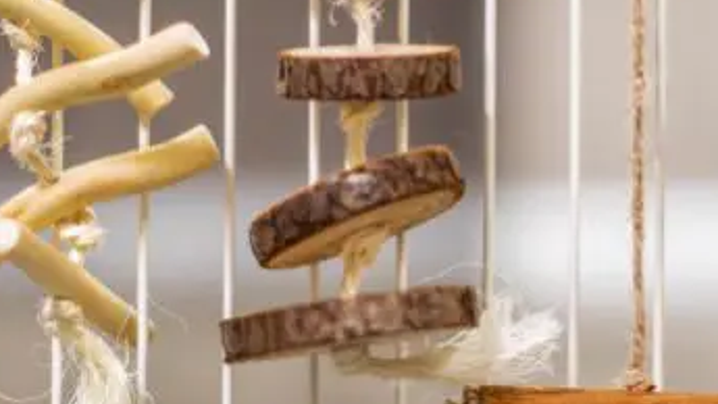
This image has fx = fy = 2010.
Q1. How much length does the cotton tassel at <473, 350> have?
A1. Maybe 4 centimetres.

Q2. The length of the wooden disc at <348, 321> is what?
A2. About 5 centimetres, I think.

